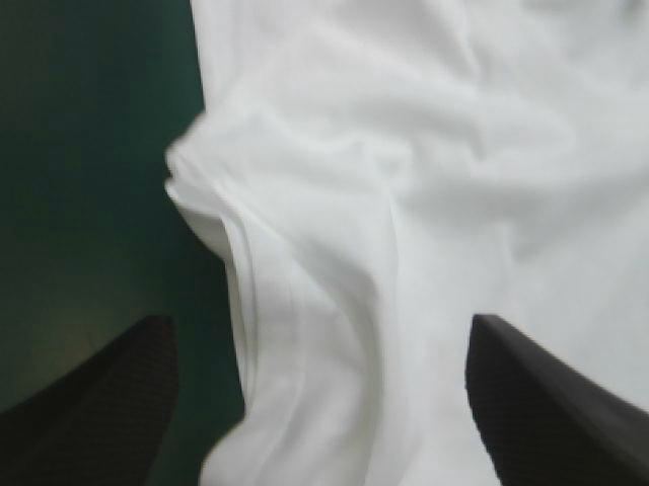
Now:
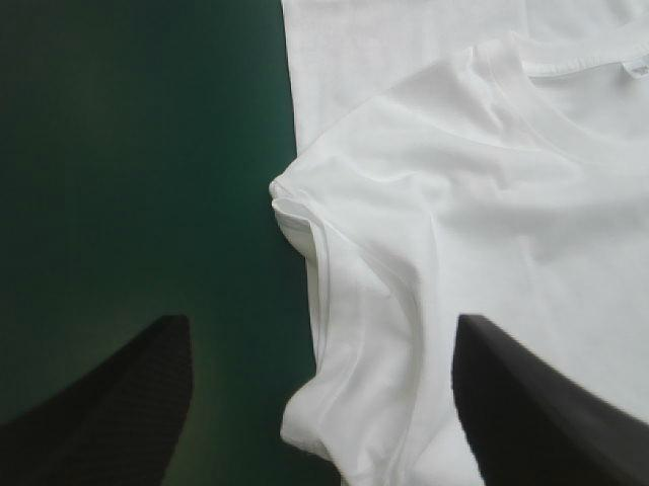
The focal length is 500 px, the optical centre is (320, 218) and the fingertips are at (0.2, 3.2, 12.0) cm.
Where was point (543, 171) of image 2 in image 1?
[529, 135]
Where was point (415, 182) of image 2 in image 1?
[366, 151]
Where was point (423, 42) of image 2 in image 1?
out of view
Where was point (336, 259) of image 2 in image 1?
[262, 268]
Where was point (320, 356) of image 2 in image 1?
[250, 394]
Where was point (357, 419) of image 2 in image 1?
[297, 481]
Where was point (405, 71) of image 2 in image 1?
out of view
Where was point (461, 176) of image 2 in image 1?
[427, 142]
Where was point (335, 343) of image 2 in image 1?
[267, 376]
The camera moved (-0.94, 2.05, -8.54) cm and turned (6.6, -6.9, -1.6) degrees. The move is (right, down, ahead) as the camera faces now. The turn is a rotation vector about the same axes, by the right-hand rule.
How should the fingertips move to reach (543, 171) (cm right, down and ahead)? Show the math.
In image 1: (529, 135)
Lens distortion: small
Corrected for the turn = (529, 135) rotated by (-6.6, 6.9, 1.6) degrees = (602, 197)
Disparity in x = 602 - 543 = 59 px
Pixels from centre = 602 - 320 = 282 px
Depth = (focal length * move right - pixels from centre * move ahead) / disparity = (500 * (-0.94) - 282 * (-8.54)) / 59 = (-470 - (-2408.28)) / 59 = 1938.28 / 59 = 32.9 cm
Right of the camera: about 14.5 cm
Down from the camera: about -3.0 cm
From the fingertips = (right, down, depth) - fingertips = (14.5, -3.0, 32.9) - (0.2, 3.2, 12.0) = (14.3, -6.2, 20.9) cm
Is that point where the fingertips would close? no
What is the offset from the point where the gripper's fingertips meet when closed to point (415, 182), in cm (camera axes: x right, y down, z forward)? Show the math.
In image 1: (366, 151)
Lens distortion: small
Corrected for the turn = (366, 151) rotated by (-6.6, 6.9, 1.6) degrees = (428, 211)
Disparity in y = 211 - 182 = 29 px
Pixels from centre = 211 - 218 = -7 px
Depth = (focal length * move down - pixels from centre * move ahead) / disparity = (500 * 2.05 - (-7) * (-8.54)) / 29 = (1025 - 59.78) / 29 = 965.22 / 29 = 33.3 cm
Right of the camera = (x - centre x) * depth / focal length = (415 - 320) * 33.3 / 500 = 6.3 cm
Down from the camera = (y - centre y) * depth / focal length = (182 - 218) * 33.3 / 500 = -2.4 cm
From the fingertips = (right, down, depth) - fingertips = (6.3, -2.4, 33.3) - (0.2, 3.2, 12.0) = (6.1, -5.6, 21.3) cm
Is that point where the fingertips would close? no
